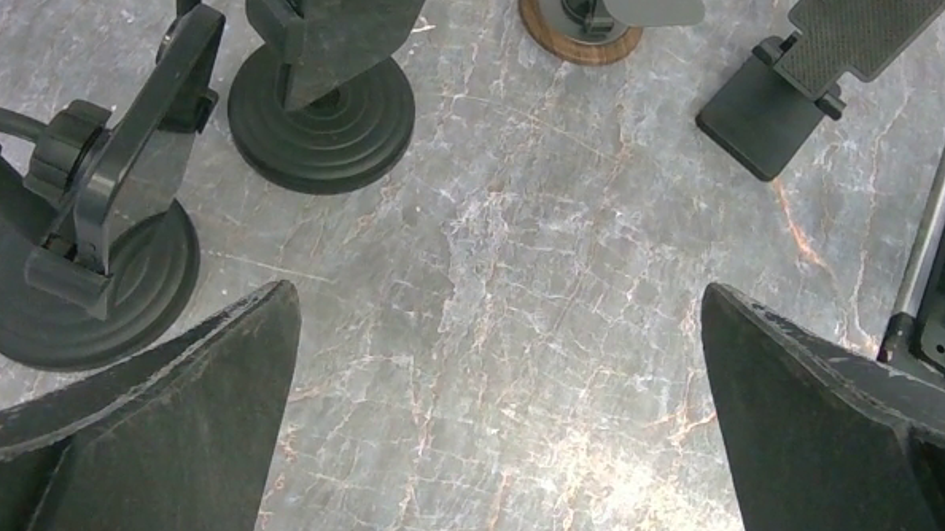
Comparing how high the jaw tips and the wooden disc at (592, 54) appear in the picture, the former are lower.
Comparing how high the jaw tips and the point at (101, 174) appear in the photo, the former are lower.
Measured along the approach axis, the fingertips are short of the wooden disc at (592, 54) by 0.316m.
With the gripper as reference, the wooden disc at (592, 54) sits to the right.
